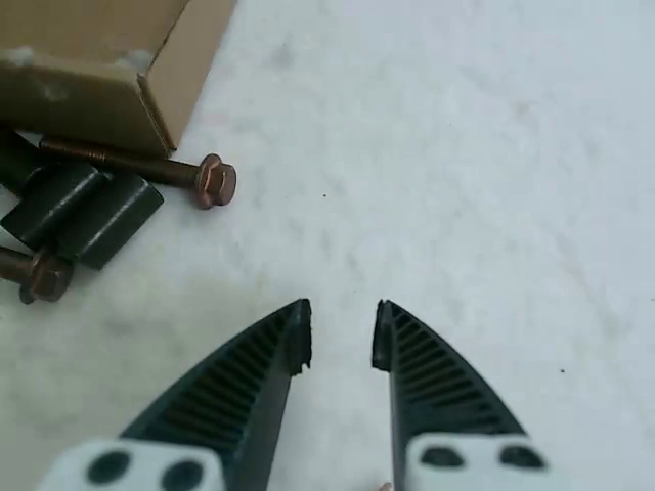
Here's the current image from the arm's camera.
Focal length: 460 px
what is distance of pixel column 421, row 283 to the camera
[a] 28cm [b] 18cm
[b] 18cm
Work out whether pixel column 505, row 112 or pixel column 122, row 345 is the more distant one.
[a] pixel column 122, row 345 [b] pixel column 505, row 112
[b] pixel column 505, row 112
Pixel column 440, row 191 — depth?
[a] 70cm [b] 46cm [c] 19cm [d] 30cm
[c] 19cm
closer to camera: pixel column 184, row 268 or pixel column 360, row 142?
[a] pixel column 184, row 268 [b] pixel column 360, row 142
[a] pixel column 184, row 268
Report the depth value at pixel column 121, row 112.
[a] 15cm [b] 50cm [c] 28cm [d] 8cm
[a] 15cm
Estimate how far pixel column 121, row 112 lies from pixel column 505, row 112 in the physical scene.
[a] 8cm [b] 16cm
[b] 16cm
